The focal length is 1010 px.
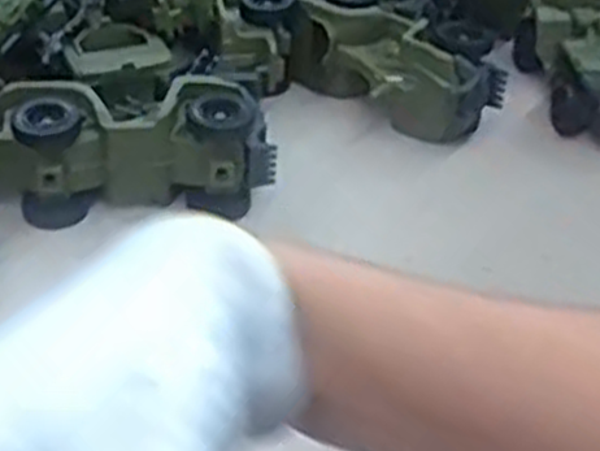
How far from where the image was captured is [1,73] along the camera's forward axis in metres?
0.736

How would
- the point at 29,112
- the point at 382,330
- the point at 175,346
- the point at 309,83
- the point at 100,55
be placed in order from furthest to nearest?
the point at 309,83 > the point at 100,55 > the point at 29,112 > the point at 382,330 > the point at 175,346

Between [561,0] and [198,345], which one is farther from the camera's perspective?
[561,0]

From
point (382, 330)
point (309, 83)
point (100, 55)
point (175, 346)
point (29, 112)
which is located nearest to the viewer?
point (175, 346)

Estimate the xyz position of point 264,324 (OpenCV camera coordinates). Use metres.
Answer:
(-0.009, 0.025, 0.258)

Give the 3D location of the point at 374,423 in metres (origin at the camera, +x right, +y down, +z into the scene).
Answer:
(0.021, 0.056, 0.287)

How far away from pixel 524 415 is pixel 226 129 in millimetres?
398

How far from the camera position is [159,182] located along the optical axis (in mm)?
685

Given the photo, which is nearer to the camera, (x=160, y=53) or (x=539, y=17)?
(x=160, y=53)

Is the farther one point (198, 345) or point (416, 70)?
point (416, 70)

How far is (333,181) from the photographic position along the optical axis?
74.5cm

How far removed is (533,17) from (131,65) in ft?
1.176

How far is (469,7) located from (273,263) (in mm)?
712

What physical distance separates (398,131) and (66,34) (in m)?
0.266

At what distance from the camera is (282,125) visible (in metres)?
0.779

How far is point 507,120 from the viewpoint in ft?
2.578

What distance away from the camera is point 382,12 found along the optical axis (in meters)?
0.817

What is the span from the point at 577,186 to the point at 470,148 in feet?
0.300

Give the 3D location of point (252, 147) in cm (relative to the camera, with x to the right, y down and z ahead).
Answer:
(-3.2, -5.2, 66.9)

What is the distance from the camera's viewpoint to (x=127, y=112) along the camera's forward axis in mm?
730

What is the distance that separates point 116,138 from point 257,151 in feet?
0.310

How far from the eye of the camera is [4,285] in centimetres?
60.3

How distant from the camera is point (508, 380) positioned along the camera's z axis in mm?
281
